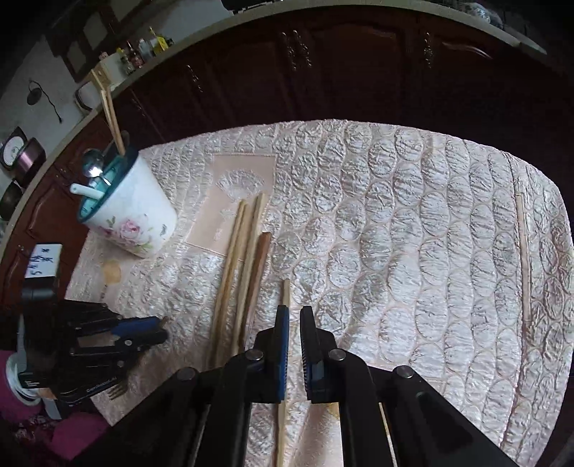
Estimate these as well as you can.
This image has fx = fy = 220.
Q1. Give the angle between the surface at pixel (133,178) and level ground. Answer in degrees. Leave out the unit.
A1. 85

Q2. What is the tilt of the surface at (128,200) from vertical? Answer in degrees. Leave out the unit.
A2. 7

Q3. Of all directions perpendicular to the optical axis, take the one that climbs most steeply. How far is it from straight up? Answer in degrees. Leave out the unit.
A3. 51

